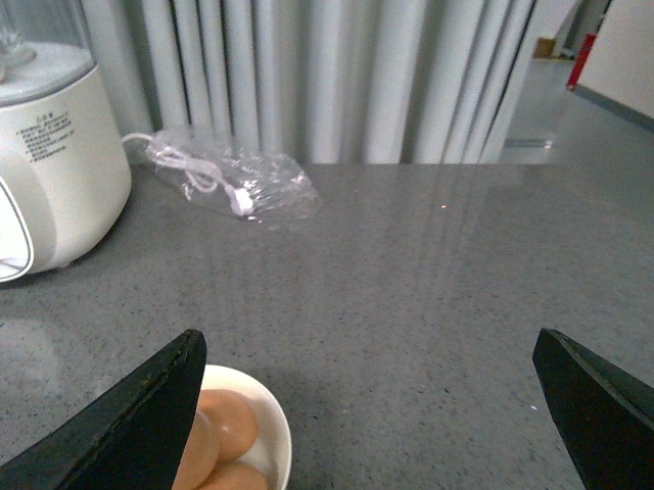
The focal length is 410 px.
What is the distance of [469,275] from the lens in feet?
1.42

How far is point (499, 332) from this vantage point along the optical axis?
0.37m

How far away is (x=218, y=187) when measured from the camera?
51.1 centimetres

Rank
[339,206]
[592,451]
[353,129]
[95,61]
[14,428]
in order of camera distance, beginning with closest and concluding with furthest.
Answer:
[592,451], [14,428], [95,61], [339,206], [353,129]

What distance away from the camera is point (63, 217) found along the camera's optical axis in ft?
1.17

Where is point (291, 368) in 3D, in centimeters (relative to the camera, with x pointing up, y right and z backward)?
(-9.5, -2.9, -32.6)

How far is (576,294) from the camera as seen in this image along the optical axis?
1.375 feet

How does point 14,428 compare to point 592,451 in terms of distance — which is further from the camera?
point 14,428

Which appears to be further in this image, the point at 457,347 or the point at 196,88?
the point at 196,88

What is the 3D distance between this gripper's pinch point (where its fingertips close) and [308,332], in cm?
26.3

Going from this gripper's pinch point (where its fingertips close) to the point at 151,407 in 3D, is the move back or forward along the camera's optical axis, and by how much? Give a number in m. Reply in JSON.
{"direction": "back", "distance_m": 0.022}

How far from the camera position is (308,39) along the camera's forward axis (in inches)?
21.19

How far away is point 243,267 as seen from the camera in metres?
0.42

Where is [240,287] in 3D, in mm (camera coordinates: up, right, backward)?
(-36, -85, -399)

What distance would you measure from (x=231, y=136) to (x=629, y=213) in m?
0.57

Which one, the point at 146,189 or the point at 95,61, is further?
the point at 146,189

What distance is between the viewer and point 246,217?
0.49 meters

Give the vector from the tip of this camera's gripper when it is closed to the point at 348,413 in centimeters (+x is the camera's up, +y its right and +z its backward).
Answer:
(-9.7, 0.8, -19.6)

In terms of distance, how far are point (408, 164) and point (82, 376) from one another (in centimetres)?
51.8

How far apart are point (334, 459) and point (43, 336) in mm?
260

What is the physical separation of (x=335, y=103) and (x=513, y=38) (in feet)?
0.82

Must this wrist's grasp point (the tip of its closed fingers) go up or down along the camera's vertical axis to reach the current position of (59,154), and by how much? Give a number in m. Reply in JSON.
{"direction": "up", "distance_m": 0.102}

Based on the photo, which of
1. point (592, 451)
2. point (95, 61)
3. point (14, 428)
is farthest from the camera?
point (95, 61)

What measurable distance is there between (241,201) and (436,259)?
235 mm

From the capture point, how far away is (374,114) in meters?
0.61

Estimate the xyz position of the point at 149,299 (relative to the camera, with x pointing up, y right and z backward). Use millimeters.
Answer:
(-46, -165, -377)

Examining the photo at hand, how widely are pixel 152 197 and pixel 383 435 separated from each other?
40.5 cm
